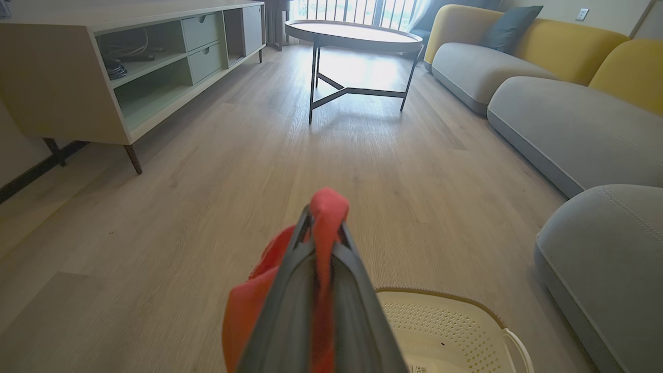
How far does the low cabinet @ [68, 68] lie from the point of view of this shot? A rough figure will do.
~69 cm
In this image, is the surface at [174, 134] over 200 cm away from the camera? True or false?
False
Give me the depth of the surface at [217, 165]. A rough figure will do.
~110 cm
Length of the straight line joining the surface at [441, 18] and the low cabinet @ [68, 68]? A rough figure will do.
~296 cm
